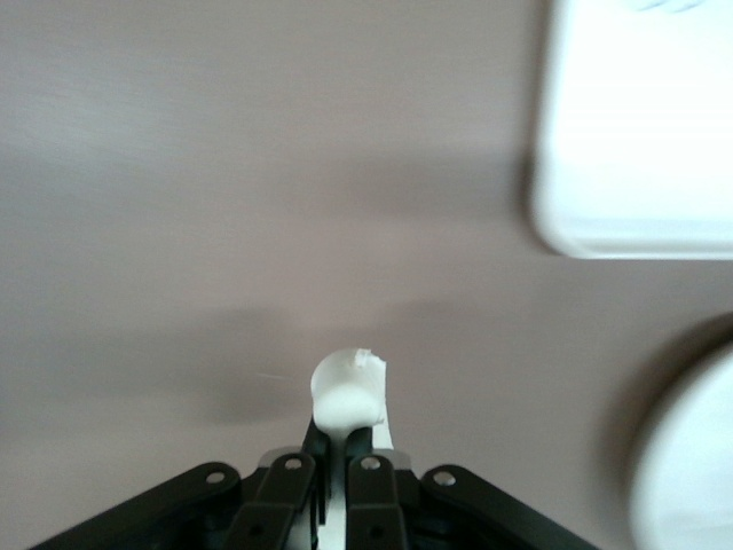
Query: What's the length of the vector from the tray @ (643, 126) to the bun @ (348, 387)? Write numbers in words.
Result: Eight inches
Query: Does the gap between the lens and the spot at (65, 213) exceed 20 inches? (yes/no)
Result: No
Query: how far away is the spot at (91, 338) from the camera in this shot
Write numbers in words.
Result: Nine inches
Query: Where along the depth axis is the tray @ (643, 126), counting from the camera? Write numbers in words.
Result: Nine inches
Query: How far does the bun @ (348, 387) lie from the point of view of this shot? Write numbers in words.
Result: Five inches
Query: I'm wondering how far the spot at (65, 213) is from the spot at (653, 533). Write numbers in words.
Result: Sixteen inches
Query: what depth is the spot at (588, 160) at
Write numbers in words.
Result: Nine inches
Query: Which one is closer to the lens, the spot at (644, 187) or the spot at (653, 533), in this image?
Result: The spot at (644, 187)
